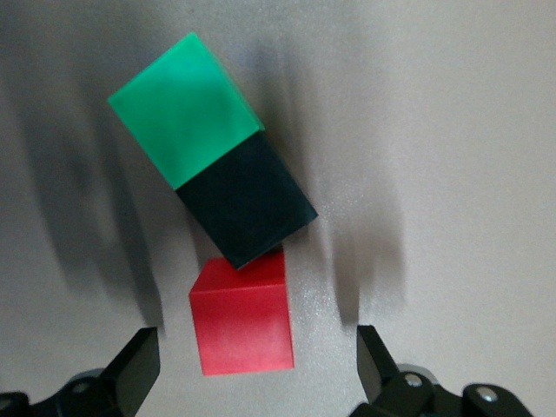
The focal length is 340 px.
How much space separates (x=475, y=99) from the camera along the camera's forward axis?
13.6 centimetres

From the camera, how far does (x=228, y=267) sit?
5.29 inches

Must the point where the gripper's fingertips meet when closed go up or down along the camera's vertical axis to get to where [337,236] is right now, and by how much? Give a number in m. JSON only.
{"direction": "up", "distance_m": 0.048}

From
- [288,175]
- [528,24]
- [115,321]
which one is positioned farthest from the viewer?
[115,321]

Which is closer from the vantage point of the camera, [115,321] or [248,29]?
[248,29]

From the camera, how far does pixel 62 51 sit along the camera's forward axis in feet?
0.44

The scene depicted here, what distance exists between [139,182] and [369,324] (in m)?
0.12

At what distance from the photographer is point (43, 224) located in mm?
148

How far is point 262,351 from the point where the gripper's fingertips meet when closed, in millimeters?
49

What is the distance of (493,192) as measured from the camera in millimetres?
144

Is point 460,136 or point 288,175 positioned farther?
point 460,136

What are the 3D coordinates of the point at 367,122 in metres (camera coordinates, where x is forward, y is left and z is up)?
(0.138, -0.036, 0.036)

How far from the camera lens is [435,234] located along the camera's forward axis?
148 mm

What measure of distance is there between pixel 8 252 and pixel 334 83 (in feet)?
0.53

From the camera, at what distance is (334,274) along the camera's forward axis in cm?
15.2

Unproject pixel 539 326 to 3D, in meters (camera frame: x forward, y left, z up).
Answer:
(0.156, -0.122, -0.055)

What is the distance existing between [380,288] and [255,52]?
115 millimetres

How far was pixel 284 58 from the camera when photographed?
13.4cm

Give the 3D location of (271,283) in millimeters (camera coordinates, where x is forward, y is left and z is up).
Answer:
(113, 3, -25)

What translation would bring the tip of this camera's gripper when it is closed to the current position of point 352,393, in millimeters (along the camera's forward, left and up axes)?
(0, -46, -30)

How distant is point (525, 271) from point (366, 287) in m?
0.07

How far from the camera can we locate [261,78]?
13.5 centimetres

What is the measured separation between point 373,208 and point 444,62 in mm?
65

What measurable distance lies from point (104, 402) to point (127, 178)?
8.6cm

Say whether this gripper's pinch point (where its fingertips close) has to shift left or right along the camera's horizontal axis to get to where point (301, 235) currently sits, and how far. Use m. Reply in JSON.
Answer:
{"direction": "right", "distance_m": 0.020}

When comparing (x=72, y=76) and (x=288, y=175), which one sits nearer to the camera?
(x=288, y=175)

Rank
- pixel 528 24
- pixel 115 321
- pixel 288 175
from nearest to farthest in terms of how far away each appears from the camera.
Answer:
1. pixel 288 175
2. pixel 528 24
3. pixel 115 321
